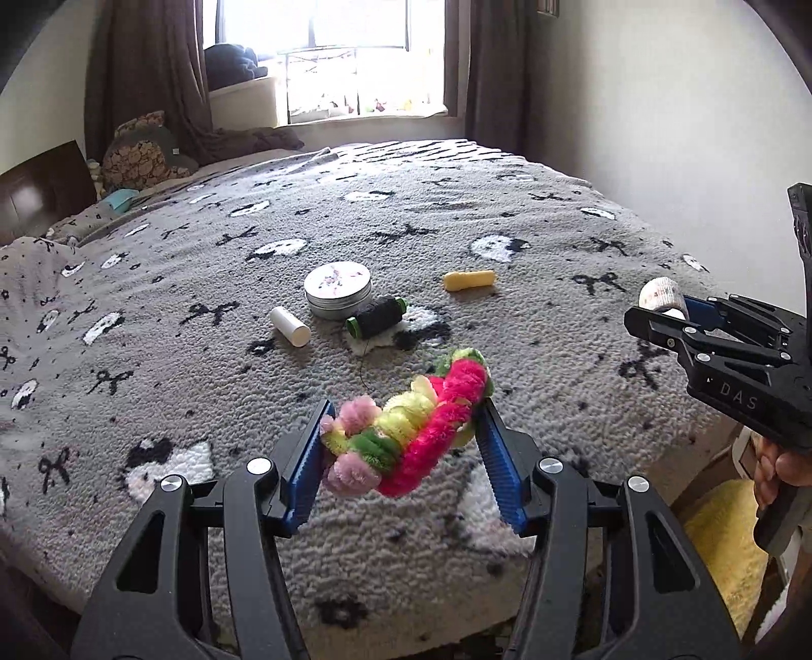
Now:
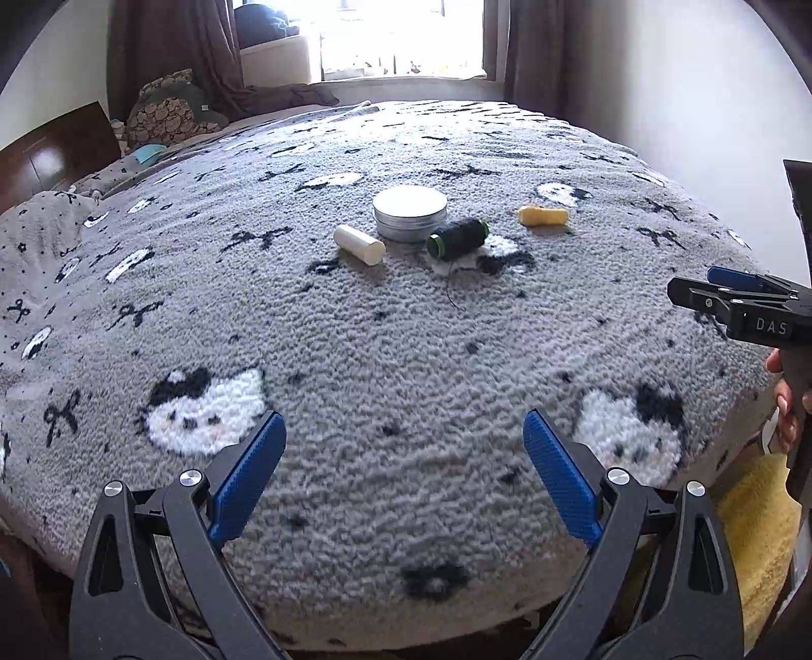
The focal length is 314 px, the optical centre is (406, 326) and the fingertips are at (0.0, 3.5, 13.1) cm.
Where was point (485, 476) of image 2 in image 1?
[376, 536]
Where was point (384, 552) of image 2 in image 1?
[300, 587]
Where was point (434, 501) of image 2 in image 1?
[335, 553]
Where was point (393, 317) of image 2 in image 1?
[312, 398]
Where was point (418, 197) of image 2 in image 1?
[344, 275]
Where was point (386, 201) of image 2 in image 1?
[314, 282]
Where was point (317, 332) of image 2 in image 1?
[252, 411]
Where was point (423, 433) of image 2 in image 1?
[327, 500]
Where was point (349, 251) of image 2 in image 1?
[282, 332]
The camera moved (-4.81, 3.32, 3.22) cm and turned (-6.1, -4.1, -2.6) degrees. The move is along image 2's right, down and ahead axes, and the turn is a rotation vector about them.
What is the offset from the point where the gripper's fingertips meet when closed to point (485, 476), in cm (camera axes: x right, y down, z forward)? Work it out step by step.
Same point in image 1: (376, 536)
Lens distortion: too large to triangulate
Depth by eye ≈ 13.1 cm
Right of the camera ≈ 3.7 cm
Down from the camera ≈ 7.0 cm
From the fingertips = (right, down, depth) - fingertips = (3.7, 7.0, 13.1) - (0.0, 3.5, 13.1) = (3.7, 3.5, 0.0) cm
Is that point where the fingertips would close? no
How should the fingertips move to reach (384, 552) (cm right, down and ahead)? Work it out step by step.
Same point in image 1: (300, 587)
Lens distortion: too large to triangulate
Depth by eye ≈ 11.2 cm
Right of the camera ≈ -1.0 cm
Down from the camera ≈ 10.0 cm
From the fingertips = (right, down, depth) - fingertips = (-1.0, 10.0, 11.2) - (0.0, 3.5, 13.1) = (-1.0, 6.5, -1.9) cm
Is that point where the fingertips would close? no
